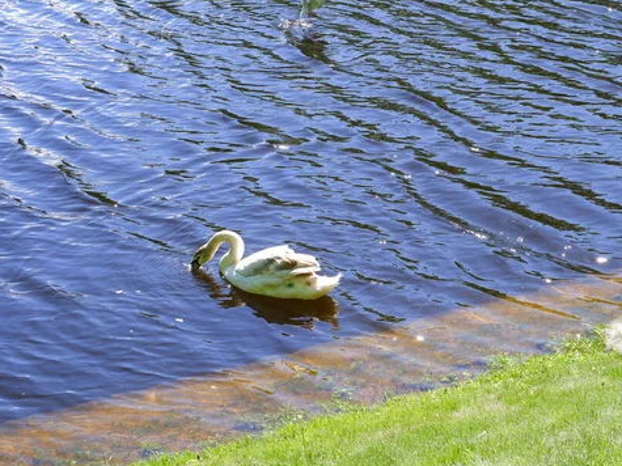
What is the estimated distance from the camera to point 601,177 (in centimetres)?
3939

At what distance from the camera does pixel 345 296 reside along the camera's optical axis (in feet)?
111

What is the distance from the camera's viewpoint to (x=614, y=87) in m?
46.4

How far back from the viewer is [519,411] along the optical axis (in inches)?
896

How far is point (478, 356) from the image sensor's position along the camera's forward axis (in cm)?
2946

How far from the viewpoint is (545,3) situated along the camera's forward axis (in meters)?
56.0

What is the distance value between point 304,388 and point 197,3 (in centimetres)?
3181

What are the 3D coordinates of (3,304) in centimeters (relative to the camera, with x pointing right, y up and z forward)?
(-445, -103, 3370)

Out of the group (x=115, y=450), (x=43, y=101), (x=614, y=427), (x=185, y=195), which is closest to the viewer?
(x=614, y=427)

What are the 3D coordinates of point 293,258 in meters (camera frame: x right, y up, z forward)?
(-0.25, -0.37, 33.62)

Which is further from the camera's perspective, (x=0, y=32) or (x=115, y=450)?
(x=0, y=32)

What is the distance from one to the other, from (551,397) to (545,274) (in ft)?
36.3

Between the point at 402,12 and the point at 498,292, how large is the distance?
917 inches

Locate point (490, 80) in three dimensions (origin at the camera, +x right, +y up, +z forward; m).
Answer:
(3.64, 3.10, 47.43)

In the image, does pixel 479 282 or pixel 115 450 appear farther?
pixel 479 282

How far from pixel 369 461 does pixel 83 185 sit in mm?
20520

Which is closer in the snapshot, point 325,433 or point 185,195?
point 325,433

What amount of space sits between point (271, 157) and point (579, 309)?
11.7 metres

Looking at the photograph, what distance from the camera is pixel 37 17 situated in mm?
59922

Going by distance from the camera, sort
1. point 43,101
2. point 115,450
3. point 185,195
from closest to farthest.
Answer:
point 115,450, point 185,195, point 43,101

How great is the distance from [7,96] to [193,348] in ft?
63.6

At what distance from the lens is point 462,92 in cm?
4658

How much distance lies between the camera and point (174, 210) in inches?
1544
